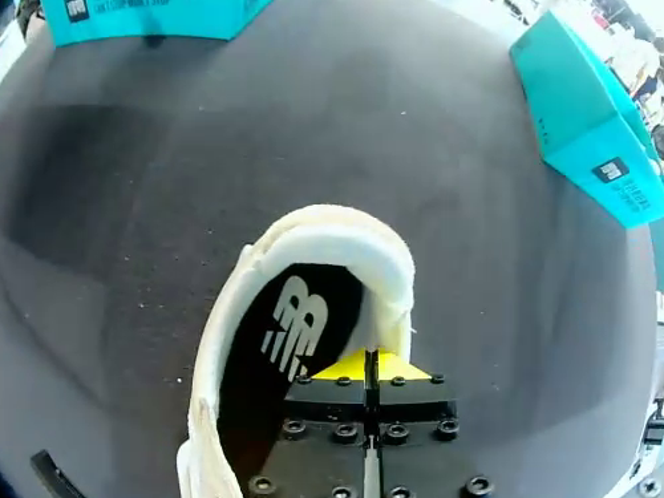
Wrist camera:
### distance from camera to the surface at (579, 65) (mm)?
Approximately 199 mm.

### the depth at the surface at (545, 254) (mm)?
Approximately 247 mm.

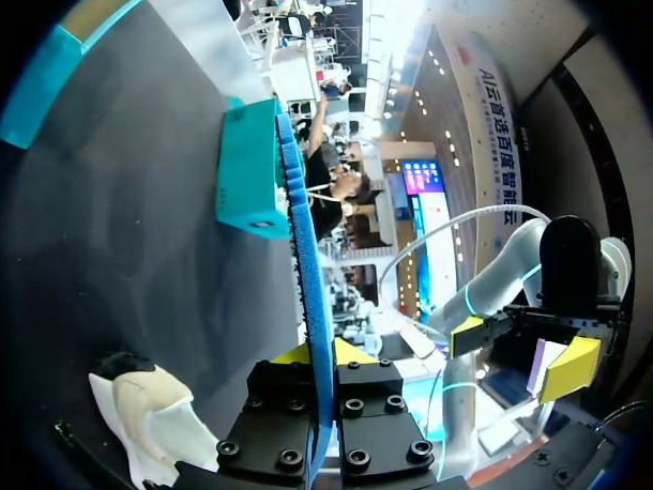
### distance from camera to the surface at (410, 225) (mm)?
Approximately 6200 mm.

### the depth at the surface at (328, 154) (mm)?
Approximately 2738 mm.

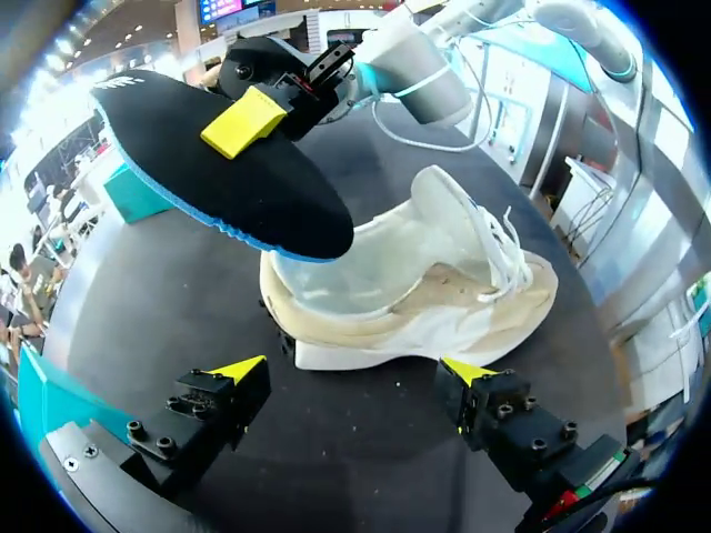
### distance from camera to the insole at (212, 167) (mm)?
Approximately 75 mm.

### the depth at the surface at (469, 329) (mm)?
Approximately 163 mm.

